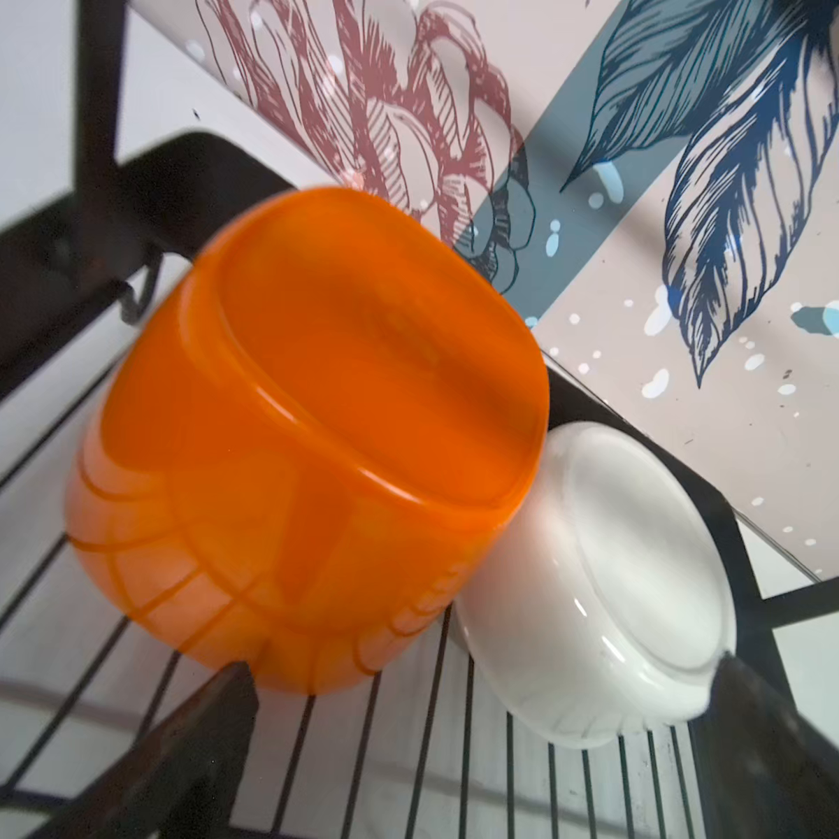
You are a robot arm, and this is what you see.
Own-frame vertical end effector shift toward the orange-patterned bowl seen at <311, 449> ... Up.
the dish rack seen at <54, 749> left-right relation to gripper ... Left.
required vertical fingertip shift to the dish rack, wrist frame ... Down 0.027 metres.
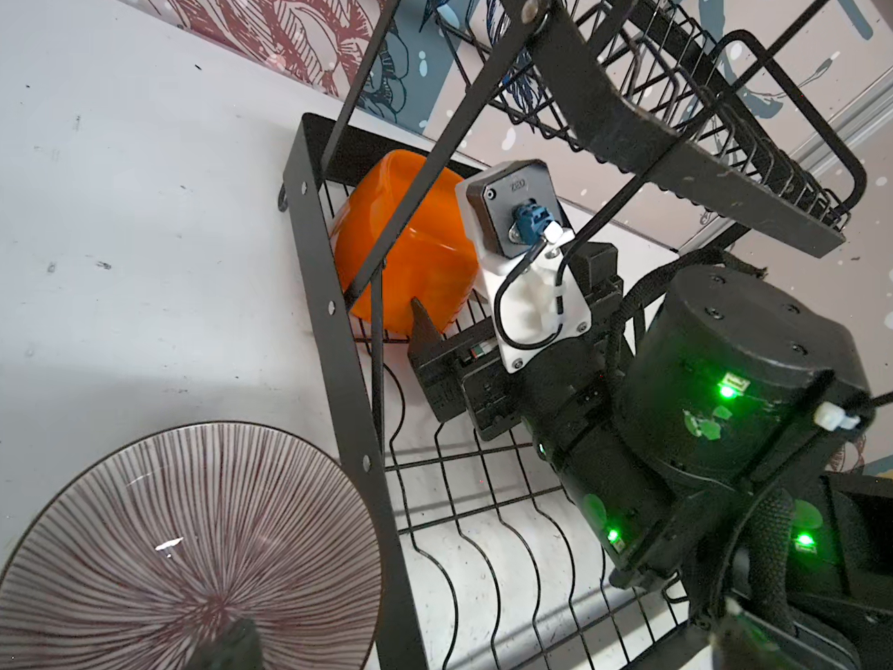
Own-frame vertical end effector shift toward the dish rack seen at <522, 653> ... Down.
the mauve striped bowl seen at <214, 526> left-right relation to gripper ... Left.
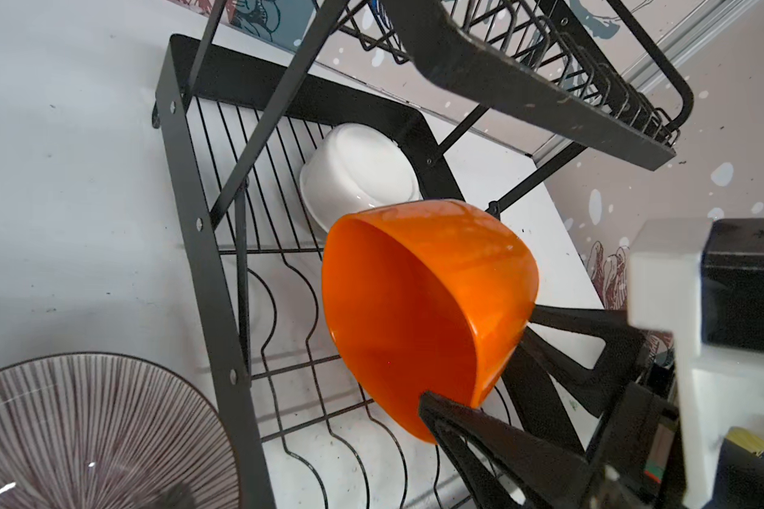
the orange-patterned bowl seen at <454, 281> left-right relation to gripper ... Right.
